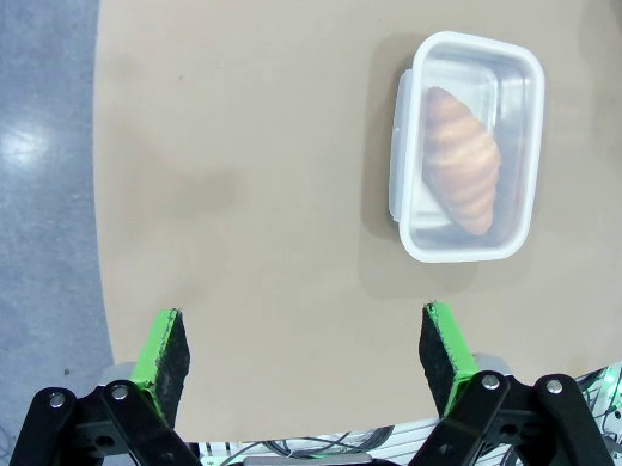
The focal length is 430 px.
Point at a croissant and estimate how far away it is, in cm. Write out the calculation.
Position in the image: (463, 158)
Opposite edges: (461, 102), (461, 227)
Apparent size = 227 - 102 = 125 px
True size: about 12.7 cm
Depth = focal length * true size / apparent size = 430 * 12.7 / 125 = 43.7 cm
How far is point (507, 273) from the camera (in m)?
0.459
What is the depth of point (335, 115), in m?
0.383
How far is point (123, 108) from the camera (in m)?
0.343
